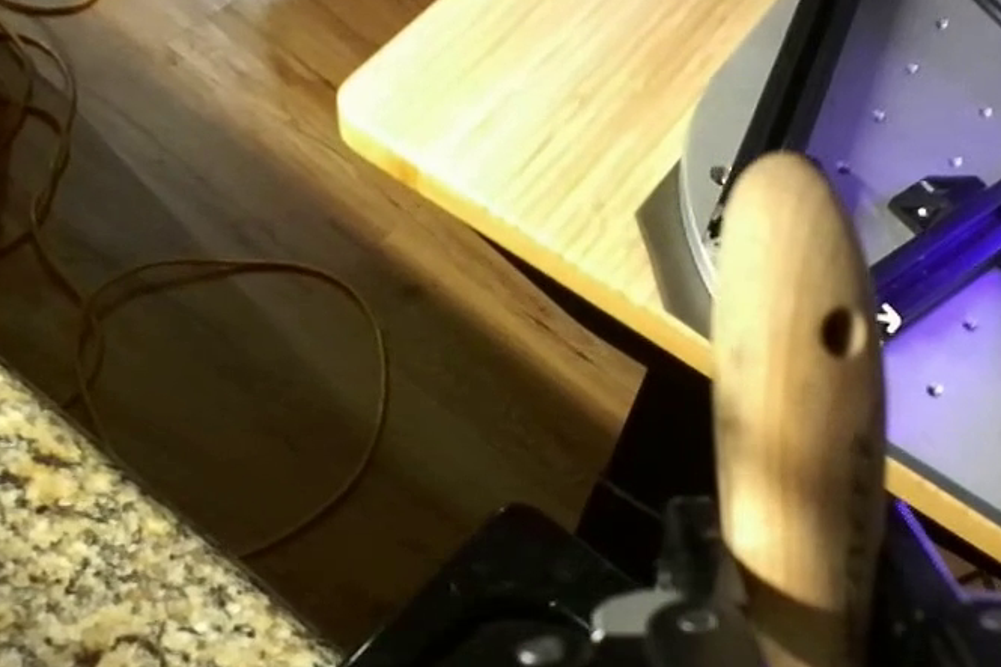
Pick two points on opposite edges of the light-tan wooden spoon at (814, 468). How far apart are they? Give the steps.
Actual span ≈ 2.2 cm
Edge pixels: (715, 474), (883, 464)
Apparent span = √((883 − 715)² + (474 − 464)²) = 168 px
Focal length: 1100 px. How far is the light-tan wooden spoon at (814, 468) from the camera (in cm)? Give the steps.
Depth = focal length × actual span ÷ apparent span = 1100 × 2.2 ÷ 168 = 14.4 cm
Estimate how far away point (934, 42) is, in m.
0.525
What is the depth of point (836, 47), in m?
0.477
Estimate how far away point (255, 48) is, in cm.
161.7
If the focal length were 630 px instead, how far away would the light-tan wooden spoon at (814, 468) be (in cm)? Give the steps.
Depth = focal length × actual span ÷ apparent span = 630 × 2.2 ÷ 168 = 8.2 cm
